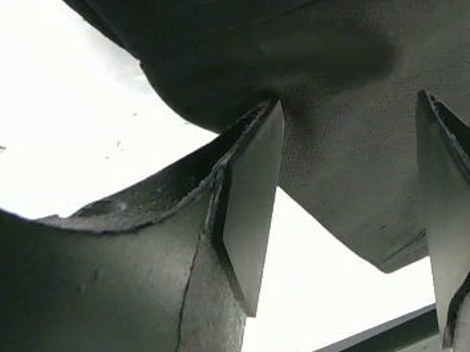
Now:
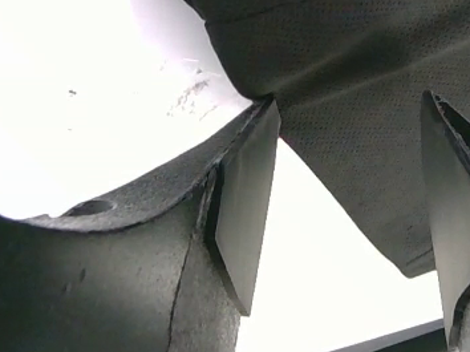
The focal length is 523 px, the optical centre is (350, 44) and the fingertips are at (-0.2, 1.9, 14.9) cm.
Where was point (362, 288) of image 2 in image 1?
[339, 288]
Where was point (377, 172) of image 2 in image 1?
[346, 179]
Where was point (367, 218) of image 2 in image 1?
[338, 222]
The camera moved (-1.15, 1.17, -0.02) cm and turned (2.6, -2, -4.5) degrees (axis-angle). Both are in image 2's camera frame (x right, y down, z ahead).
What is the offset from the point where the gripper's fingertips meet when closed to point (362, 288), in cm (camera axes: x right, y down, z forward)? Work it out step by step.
Same point in image 1: (339, 288)
Lens distortion: small
Corrected for the turn = (339, 288) rotated by (-2.6, 2, 4.5) degrees = (337, 316)
Disparity in y = 316 - 288 = 28 px
Pixels from centre = 316 - 44 = 272 px
Depth = (focal length × move down - pixels from centre × move ahead) / disparity = (523 × 1.17 - 272 × (-0.02)) / 28 = (611.91 - (-5.44)) / 28 = 617.35 / 28 = 22.0 cm
Right of the camera = (x - centre x) × depth / focal length = (362 - 350) × 22.0 / 523 = 0.5 cm
Down from the camera = (y - centre y) × depth / focal length = (288 - 44) × 22.0 / 523 = 10.3 cm
Offset = (right, down, depth) - fingertips = (0.5, 10.3, 22.0) - (-0.2, 1.9, 14.9) = (0.7, 8.4, 7.1) cm
Between the fingers? no
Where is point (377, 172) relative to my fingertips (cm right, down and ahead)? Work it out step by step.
Same point in image 1: (346, 179)
Lens distortion: small
Corrected for the turn = (346, 179) rotated by (-2.6, 2, 4.5) degrees = (353, 205)
Disparity in y = 205 - 172 = 33 px
Pixels from centre = 205 - 44 = 161 px
Depth = (focal length × move down - pixels from centre × move ahead) / disparity = (523 × 1.17 - 161 × (-0.02)) / 33 = (611.91 - (-3.22)) / 33 = 615.13 / 33 = 18.6 cm
Right of the camera = (x - centre x) × depth / focal length = (377 - 350) × 18.6 / 523 = 1.0 cm
Down from the camera = (y - centre y) × depth / focal length = (172 - 44) × 18.6 / 523 = 4.6 cm
Offset = (right, down, depth) - fingertips = (1.0, 4.6, 18.6) - (-0.2, 1.9, 14.9) = (1.2, 2.7, 3.7) cm
Between the fingers? no
